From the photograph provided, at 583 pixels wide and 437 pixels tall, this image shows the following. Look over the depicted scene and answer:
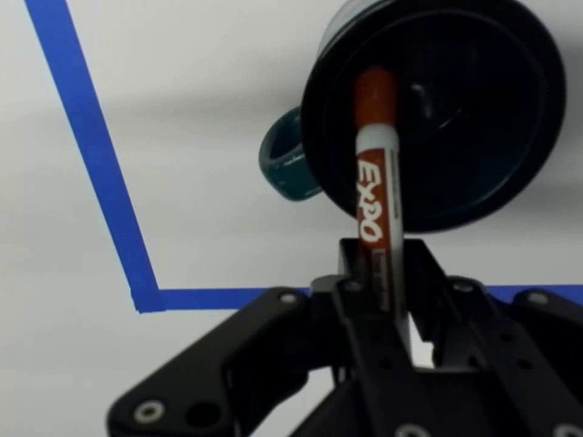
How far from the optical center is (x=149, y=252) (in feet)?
1.106

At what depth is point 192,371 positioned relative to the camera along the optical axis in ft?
0.305

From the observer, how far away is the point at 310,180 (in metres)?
0.193

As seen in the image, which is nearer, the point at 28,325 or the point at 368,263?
the point at 368,263

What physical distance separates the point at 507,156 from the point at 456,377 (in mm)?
128

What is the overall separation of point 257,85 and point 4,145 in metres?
0.173

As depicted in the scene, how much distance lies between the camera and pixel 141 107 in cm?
27.2

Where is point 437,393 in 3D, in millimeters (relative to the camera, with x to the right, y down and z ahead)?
(29, 35, 89)

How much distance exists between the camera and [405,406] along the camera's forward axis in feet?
0.245

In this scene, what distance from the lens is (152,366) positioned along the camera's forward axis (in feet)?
1.361

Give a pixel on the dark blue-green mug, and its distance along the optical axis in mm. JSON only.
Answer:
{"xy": [553, 110], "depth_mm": 166}

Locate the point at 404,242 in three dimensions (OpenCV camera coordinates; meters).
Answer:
(0.042, 0.009, 0.163)

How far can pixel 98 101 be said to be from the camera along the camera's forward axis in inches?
10.68

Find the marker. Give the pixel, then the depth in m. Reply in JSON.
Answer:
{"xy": [379, 194], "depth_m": 0.160}

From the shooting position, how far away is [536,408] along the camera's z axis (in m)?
0.074

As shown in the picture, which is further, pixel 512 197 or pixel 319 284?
pixel 512 197

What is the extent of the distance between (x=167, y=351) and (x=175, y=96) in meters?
0.238

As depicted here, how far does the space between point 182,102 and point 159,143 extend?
3.3 cm

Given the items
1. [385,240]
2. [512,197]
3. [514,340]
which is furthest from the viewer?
[512,197]
